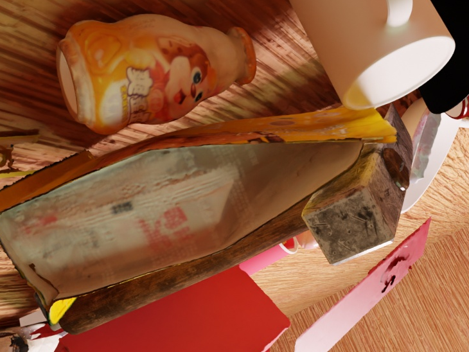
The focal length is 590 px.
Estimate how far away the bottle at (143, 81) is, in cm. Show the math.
Opposite edges: (58, 81), (256, 60)
True size ≈ 11.5 cm
Apparent size = sqrt((256 - 58)^2 + (81 - 60)^2) = 199 px
Distance = focal length * true size / apparent size = 590 * 11.5 / 199 = 34.1 cm
